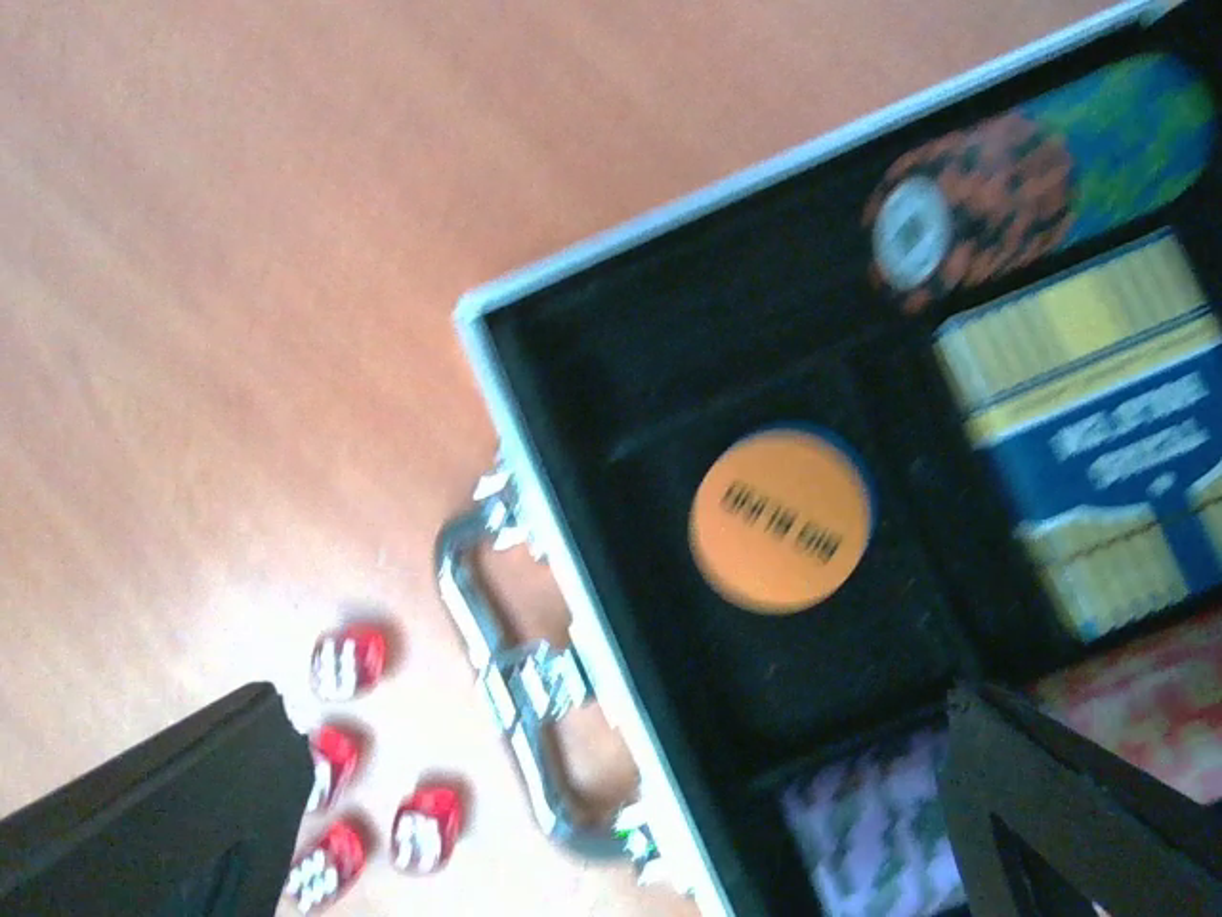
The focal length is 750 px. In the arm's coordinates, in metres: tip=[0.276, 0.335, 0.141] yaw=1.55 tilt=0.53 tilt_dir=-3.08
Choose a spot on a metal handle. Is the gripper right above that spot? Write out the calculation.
Metal handle: at (531, 682)
Where the gripper would land: (640, 618)
Offset right in the picture ≈ -0.030 m
Offset up in the picture ≈ -0.020 m
Picture right, in the arm's axes = (cos(yaw), sin(yaw)) = (cos(1.55), sin(1.55)) = (0.021, 1.000)
Picture up, in the arm's axes = (-sin(yaw), cos(yaw)) = (-1.000, 0.021)
Move = offset right × picture right + offset up × picture up = -0.030 × (0.021, 1.000) + (-0.020) × (-1.000, 0.021) = (0.019, -0.030) m
New position = tip + move = (0.276, 0.335) + (0.019, -0.030) = (0.295, 0.305) m
Distance to move = √(0.019² + (-0.030)²) = 0.036 m
Lined up (within 0.02 m)? 0.036 ≥ 0.02, so no
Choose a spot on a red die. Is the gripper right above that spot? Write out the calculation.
Red die: at (430, 820)
Where the gripper would land: (640, 618)
Offset right in the picture ≈ -0.063 m
Offset up in the picture ≈ -0.065 m
Picture right, in the arm's axes = (cos(yaw), sin(yaw)) = (cos(1.55), sin(1.55)) = (0.021, 1.000)
Picture up, in the arm's axes = (-sin(yaw), cos(yaw)) = (-1.000, 0.021)
Move = offset right × picture right + offset up × picture up = -0.063 × (0.021, 1.000) + (-0.065) × (-1.000, 0.021) = (0.064, -0.064) m
New position = tip + move = (0.276, 0.335) + (0.064, -0.064) = (0.340, 0.271) m
Distance to move = √(0.064² + (-0.064)²) = 0.091 m
Lined up (within 0.02 m)? 0.091 ≥ 0.02, so no
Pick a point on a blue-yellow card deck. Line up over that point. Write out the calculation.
Blue-yellow card deck: at (1083, 377)
Where the gripper would land: (640, 618)
Offset right in the picture ≈ 0.118 m
Offset up in the picture ≈ 0.063 m
Picture right, in the arm's axes = (cos(yaw), sin(yaw)) = (cos(1.55), sin(1.55)) = (0.021, 1.000)
Picture up, in the arm's axes = (-sin(yaw), cos(yaw)) = (-1.000, 0.021)
Move = offset right × picture right + offset up × picture up = 0.118 × (0.021, 1.000) + 0.063 × (-1.000, 0.021) = (-0.061, 0.119) m
New position = tip + move = (0.276, 0.335) + (-0.061, 0.119) = (0.215, 0.454) m
Distance to move = √((-0.061)² + 0.119²) = 0.134 m
Lined up to begin with (within 0.02 m)? 0.134 ≥ 0.02, so no
